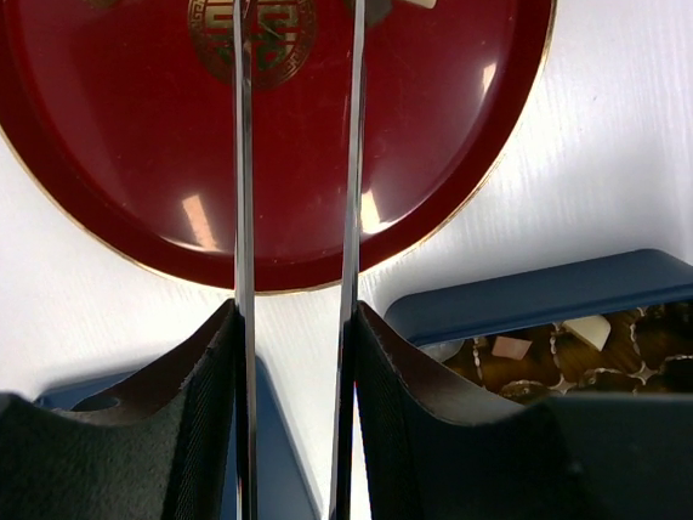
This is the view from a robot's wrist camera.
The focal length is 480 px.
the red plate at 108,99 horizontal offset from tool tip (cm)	left by 11.1
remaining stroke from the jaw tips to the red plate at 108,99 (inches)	6.6
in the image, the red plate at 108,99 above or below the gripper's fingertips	above
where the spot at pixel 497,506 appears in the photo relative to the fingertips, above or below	below
